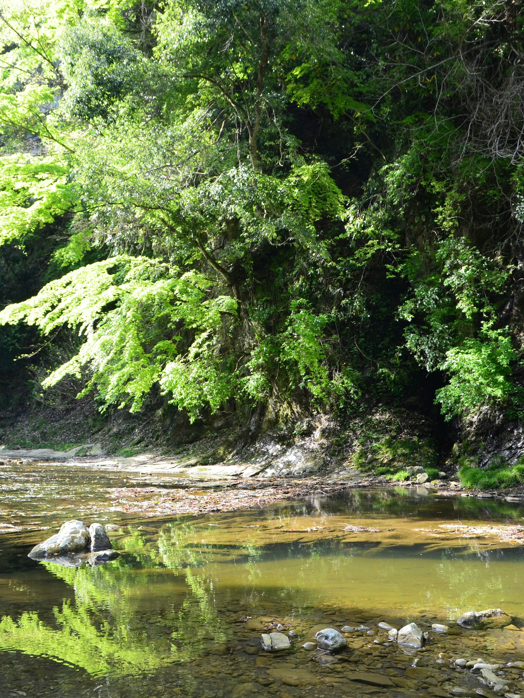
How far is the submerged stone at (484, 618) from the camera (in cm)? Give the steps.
Edges: (456, 623), (510, 616)
Physical span ≈ 32.2 cm
Apparent span = √((510 - 456)² + (623 - 616)²) = 54 px
Focal length ≈ 610 px
Distance from the camera = focal length × physical span / apparent span = 610 × 32.2 / 54 = 363.7 cm
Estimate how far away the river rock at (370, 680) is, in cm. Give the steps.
Edges: (346, 676), (394, 685)
Physical span ≈ 23.4 cm
Apparent span = √((394 - 346)² + (685 - 676)²) = 49 px
Distance from the camera = focal length × physical span / apparent span = 610 × 23.4 / 49 = 291.3 cm
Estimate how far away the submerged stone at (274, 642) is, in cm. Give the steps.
Edges: (261, 642), (290, 640)
Physical span ≈ 15.8 cm
Apparent span = √((290 - 261)² + (642 - 640)²) = 29 px
Distance from the camera = focal length × physical span / apparent span = 610 × 15.8 / 29 = 332.3 cm
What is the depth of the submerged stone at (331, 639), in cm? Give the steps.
Edges: (315, 640), (346, 640)
Physical span ≈ 16.5 cm
Apparent span = 346 - 315 = 31 px
Distance from the camera = focal length × physical span / apparent span = 610 × 16.5 / 31 = 324.7 cm
